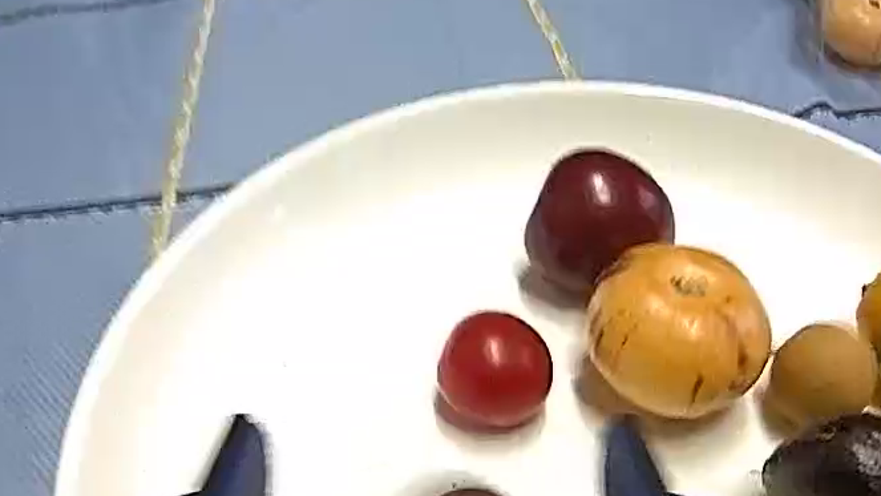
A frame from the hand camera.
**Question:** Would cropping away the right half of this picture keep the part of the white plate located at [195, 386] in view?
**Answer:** yes

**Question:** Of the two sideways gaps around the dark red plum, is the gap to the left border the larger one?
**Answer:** yes

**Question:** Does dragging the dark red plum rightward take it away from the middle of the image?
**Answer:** yes

